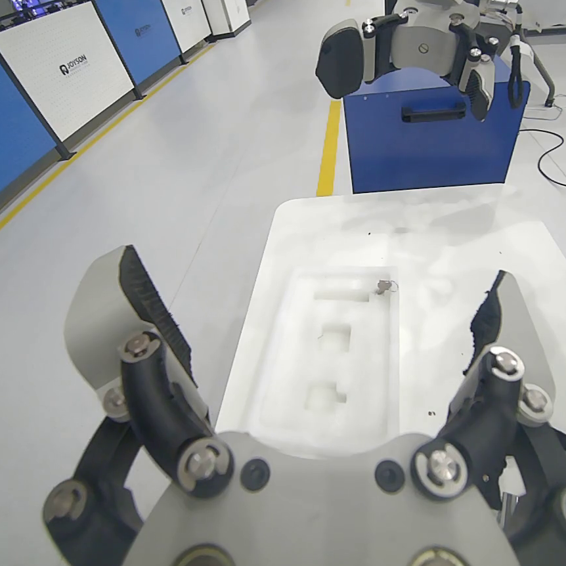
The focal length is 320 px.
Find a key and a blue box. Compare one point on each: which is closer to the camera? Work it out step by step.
Key: at (382, 289), depth ≈ 54.7 cm
Blue box: at (429, 144), depth ≈ 76.4 cm
Compare the depths: 54.7 < 76.4
Closer to the camera: key
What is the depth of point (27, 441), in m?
1.040
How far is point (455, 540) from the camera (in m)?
0.050
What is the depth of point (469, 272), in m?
0.586
